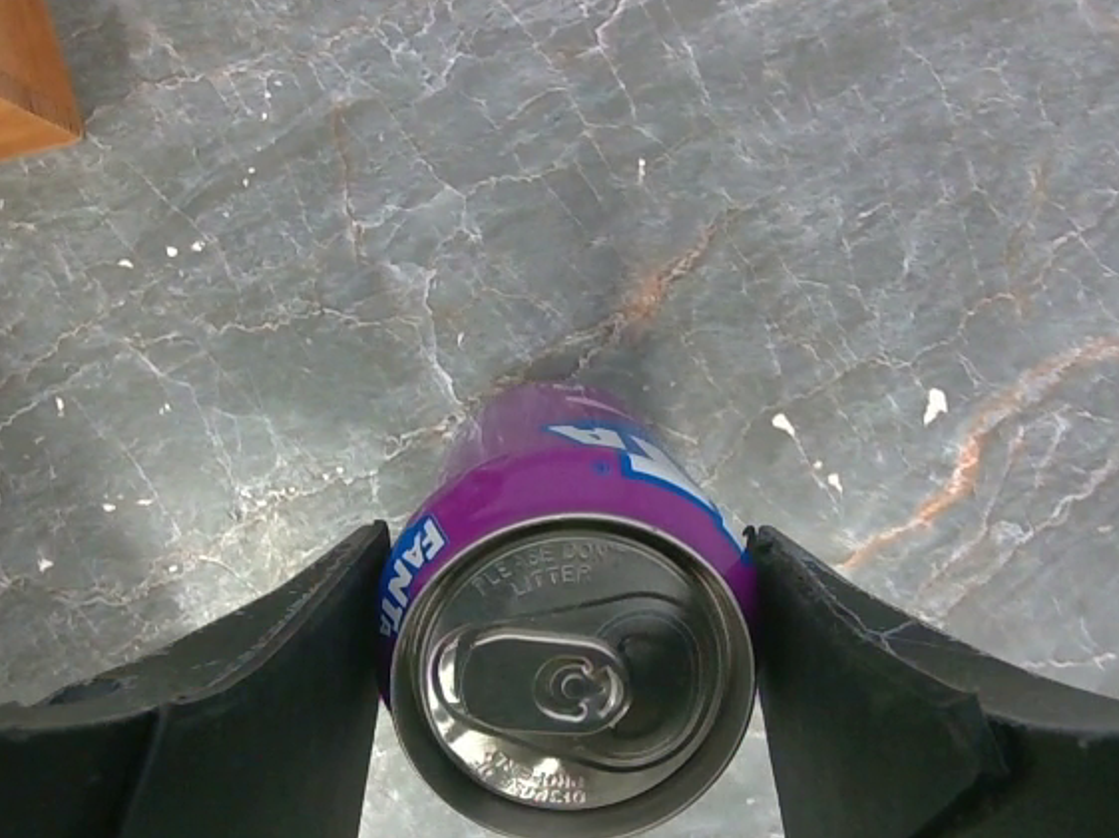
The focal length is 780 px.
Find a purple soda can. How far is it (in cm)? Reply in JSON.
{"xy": [566, 594], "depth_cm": 11.1}
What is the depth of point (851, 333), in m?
0.231
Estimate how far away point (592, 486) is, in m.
0.113
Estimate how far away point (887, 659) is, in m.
0.087
